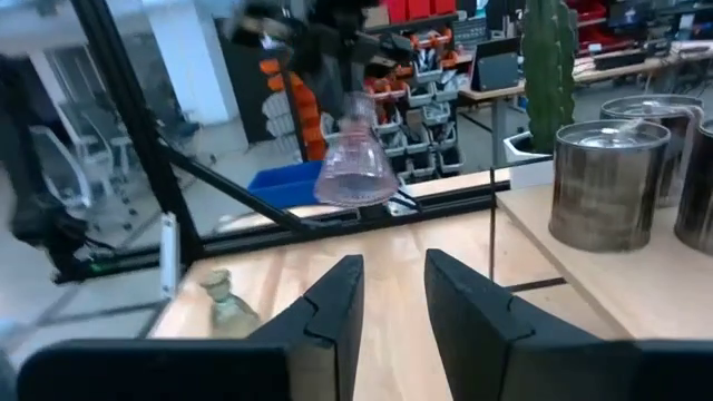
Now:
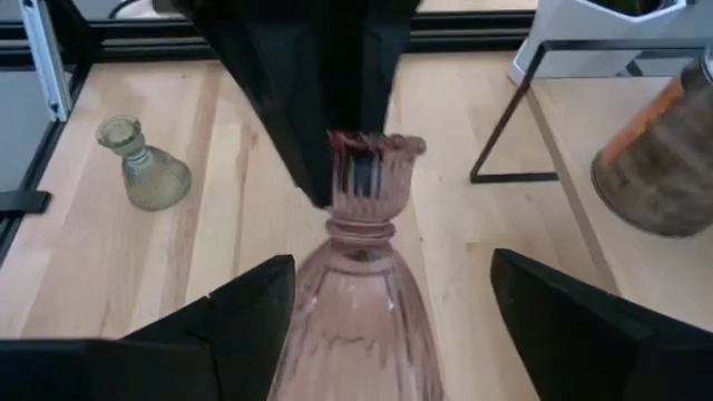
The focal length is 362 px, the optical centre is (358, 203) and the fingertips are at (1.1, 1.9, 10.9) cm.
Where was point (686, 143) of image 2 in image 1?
[572, 177]
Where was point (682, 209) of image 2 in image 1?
[605, 224]
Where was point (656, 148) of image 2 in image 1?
[563, 189]
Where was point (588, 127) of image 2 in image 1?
[542, 209]
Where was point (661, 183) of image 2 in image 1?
[580, 210]
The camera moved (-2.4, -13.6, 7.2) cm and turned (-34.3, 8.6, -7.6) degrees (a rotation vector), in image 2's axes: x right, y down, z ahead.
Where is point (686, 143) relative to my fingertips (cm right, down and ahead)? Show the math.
Match in image 1: (572, 177)
Lens distortion: small
Corrected for the turn = (572, 177) rotated by (34.3, -8.6, 7.6) degrees = (559, -35)
Parallax in y = -35 − 143 = -178 px
Pixels from centre = -35 − 203 = -238 px
Depth = (focal length × move down − pixels from centre × move ahead) ÷ parallax = (362 × (-13.6) − (-238) × 7.2) ÷ (-178) = (-4923.2 − (-1713.6)) ÷ (-178) = -3209.6 ÷ (-178) = 18.0 cm
Right of the camera ≈ 16.6 cm
Down from the camera ≈ -3.1 cm
From the fingertips = (right, down, depth) − fingertips = (16.6, -3.1, 18.0) − (1.1, 1.9, 10.9) = (15.5, -5.0, 7.1) cm
Between the fingers? no
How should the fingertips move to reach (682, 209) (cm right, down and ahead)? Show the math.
Match in image 1: (605, 224)
Lens distortion: small
Corrected for the turn = (605, 224) rotated by (34.3, -8.6, 7.6) degrees = (566, 29)
Parallax in y = 29 − 209 = -180 px
Pixels from centre = 29 − 203 = -174 px
Depth = (focal length × move down − pixels from centre × move ahead) ÷ parallax = (362 × (-13.6) − (-174) × 7.2) ÷ (-180) = (-4923.2 − (-1252.8)) ÷ (-180) = -3670.4 ÷ (-180) = 20.4 cm
Right of the camera ≈ 18.5 cm
Down from the camera ≈ 0.4 cm
From the fingertips = (right, down, depth) − fingertips = (18.5, 0.4, 20.4) − (1.1, 1.9, 10.9) = (17.4, -1.5, 9.5) cm
Between the fingers? no
